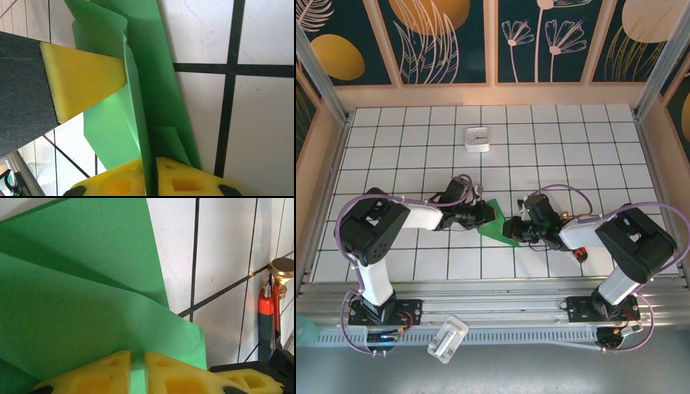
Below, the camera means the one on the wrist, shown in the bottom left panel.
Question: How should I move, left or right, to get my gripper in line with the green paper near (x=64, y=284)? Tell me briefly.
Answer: Should be left.

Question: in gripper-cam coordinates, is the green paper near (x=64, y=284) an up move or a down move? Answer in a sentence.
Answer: It has to go up to point at the green paper near (x=64, y=284).

